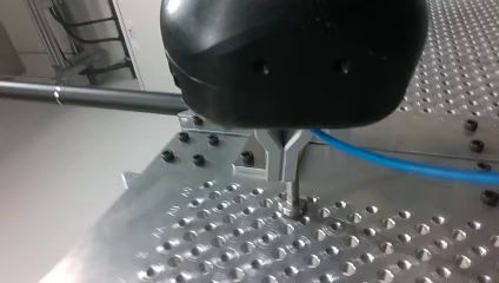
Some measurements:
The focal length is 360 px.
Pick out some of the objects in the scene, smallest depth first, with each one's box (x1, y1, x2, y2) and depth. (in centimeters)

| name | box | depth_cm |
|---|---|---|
| small metal block | [279, 198, 307, 219] | 23.8 |
| black socket screw | [477, 162, 492, 171] | 25.7 |
| black socket screw | [470, 139, 485, 153] | 27.5 |
| black socket screw | [240, 151, 254, 165] | 28.2 |
| black socket screw | [192, 154, 206, 167] | 29.4 |
| black socket screw | [464, 119, 479, 132] | 29.8 |
| black socket screw | [161, 150, 175, 163] | 30.3 |
| black socket screw | [207, 134, 219, 146] | 31.6 |
| black socket screw | [177, 132, 189, 143] | 32.5 |
| black metal pipe | [0, 81, 187, 116] | 46.0 |
| grey metal frame | [26, 0, 101, 85] | 189.2 |

